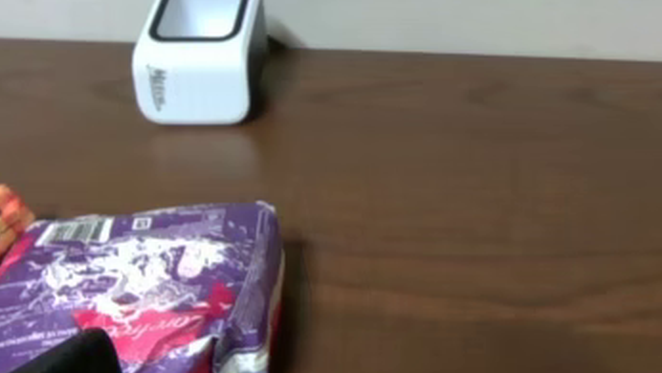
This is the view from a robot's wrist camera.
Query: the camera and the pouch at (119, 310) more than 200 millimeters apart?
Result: Yes
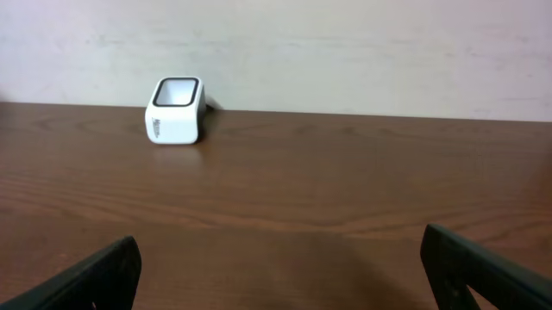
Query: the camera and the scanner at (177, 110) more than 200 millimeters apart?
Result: Yes
